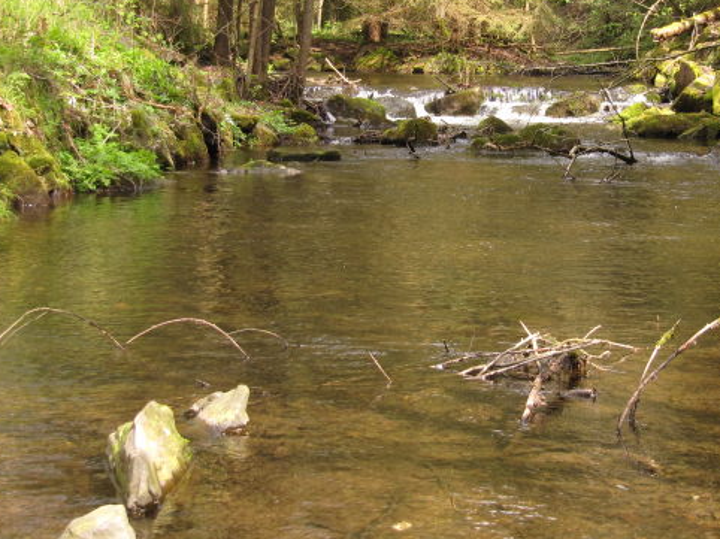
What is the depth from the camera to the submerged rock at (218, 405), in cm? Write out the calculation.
Opposite edges: (187, 416), (250, 398)
Real span parallel to the image plane ≈ 32.6 cm
Span in pixels = √((250 − 187)² + (416 − 398)²) = 66 px
Focal length ≈ 1070 px
Depth = focal length × real span ÷ span in pixels = 1070 × 32.6 ÷ 66 = 528.5 cm
